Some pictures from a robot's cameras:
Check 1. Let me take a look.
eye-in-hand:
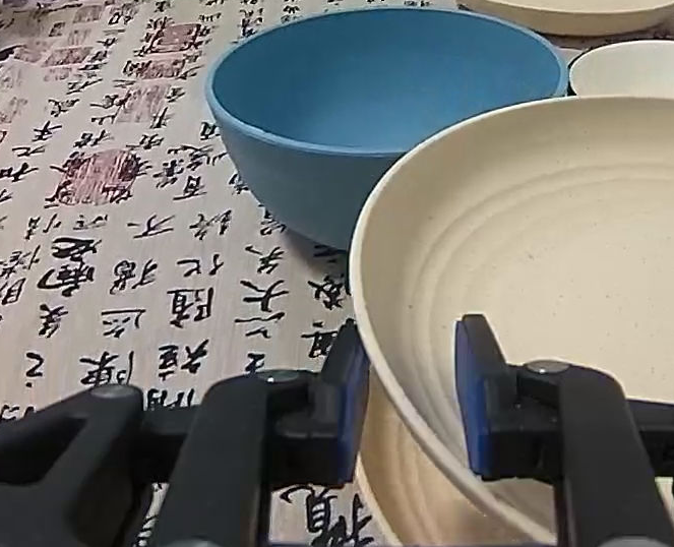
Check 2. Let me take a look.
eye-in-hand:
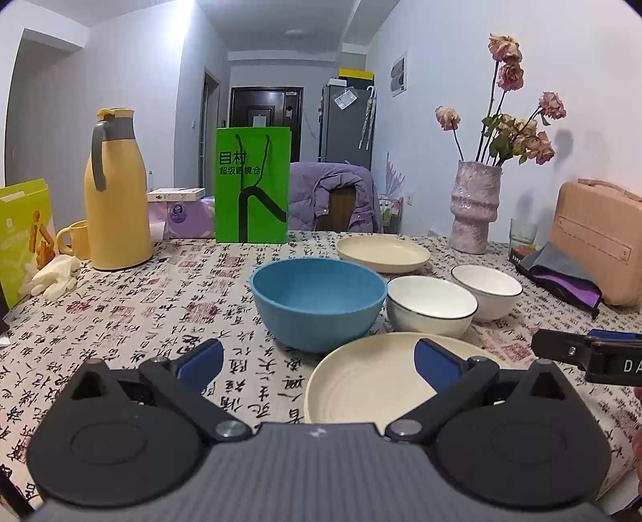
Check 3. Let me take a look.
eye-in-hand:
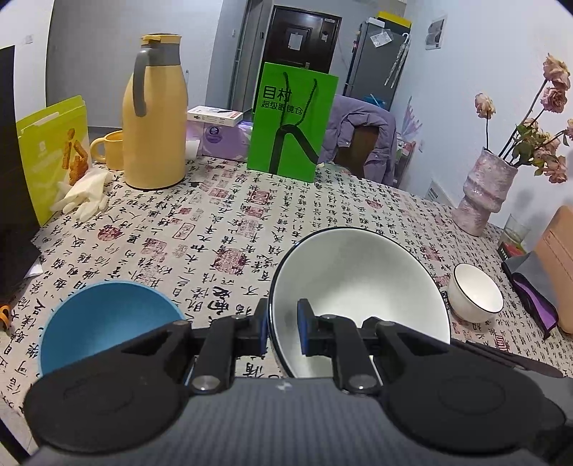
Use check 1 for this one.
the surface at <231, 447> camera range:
8.5 cm
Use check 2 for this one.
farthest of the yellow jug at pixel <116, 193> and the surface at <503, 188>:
the surface at <503, 188>
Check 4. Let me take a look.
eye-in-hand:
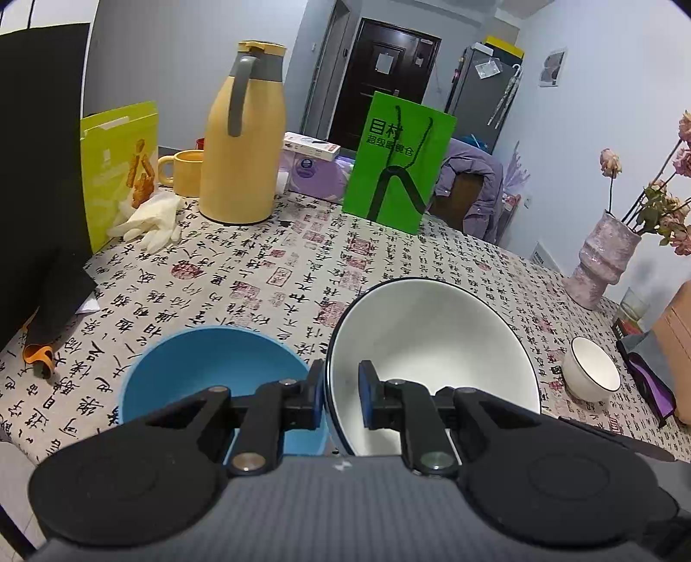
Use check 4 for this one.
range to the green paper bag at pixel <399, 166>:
63.5 cm
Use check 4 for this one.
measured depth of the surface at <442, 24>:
339.5 cm
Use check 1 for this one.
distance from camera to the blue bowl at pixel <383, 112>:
37.6 cm
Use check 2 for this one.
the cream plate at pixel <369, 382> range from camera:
26.6 cm
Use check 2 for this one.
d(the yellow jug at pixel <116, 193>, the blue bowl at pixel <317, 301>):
42.4 cm
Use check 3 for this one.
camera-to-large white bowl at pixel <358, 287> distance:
18.2 cm
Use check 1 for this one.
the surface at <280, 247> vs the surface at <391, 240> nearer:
the surface at <391, 240>
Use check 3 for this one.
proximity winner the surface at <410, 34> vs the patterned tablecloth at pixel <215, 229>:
the patterned tablecloth at pixel <215, 229>
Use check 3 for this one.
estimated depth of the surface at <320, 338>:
9.8 cm
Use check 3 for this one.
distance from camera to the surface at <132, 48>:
213.0 cm
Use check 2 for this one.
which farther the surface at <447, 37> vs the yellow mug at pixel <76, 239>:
the surface at <447, 37>
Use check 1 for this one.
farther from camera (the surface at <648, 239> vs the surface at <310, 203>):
the surface at <310, 203>
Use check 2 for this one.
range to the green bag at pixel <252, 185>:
67.1 cm
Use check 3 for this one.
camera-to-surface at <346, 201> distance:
63.4 cm
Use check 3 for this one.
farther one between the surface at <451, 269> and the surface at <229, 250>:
the surface at <451, 269>
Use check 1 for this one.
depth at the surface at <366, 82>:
37.6 cm
